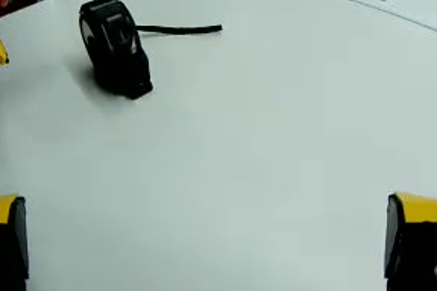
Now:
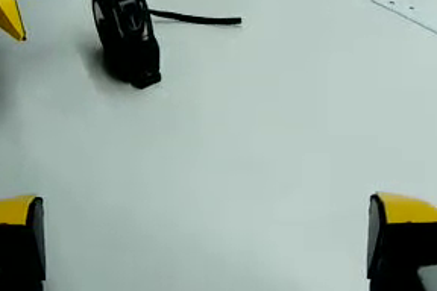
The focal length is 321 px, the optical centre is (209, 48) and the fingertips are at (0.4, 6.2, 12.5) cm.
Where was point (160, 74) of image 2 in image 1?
[151, 84]
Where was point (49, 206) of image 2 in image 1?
[34, 210]
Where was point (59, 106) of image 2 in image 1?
[54, 124]
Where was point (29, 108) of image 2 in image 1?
[26, 127]
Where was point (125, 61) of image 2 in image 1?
[116, 74]
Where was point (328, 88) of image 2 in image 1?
[312, 83]
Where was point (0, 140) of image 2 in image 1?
[1, 160]
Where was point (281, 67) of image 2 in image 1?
[265, 67]
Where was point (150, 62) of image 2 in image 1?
[141, 74]
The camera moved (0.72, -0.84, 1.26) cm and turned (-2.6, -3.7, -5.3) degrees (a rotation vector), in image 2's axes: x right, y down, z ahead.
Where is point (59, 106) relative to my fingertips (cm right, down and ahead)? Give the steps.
In image 1: (54, 124)
Lens distortion: too large to triangulate
Depth ≈ 27.7 cm
Right of the camera ≈ -14.1 cm
Down from the camera ≈ 5.5 cm
Offset = (right, down, depth) - fingertips = (-14.1, 5.5, 27.7) - (0.4, 6.2, 12.5) = (-14.5, -0.7, 15.2) cm
Between the fingers? no
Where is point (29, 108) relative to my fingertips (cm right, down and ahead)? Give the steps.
In image 1: (26, 127)
Lens distortion: too large to triangulate
Depth ≈ 27.4 cm
Right of the camera ≈ -17.5 cm
Down from the camera ≈ 5.8 cm
Offset = (right, down, depth) - fingertips = (-17.5, 5.8, 27.4) - (0.4, 6.2, 12.5) = (-17.9, -0.4, 14.9) cm
Between the fingers? no
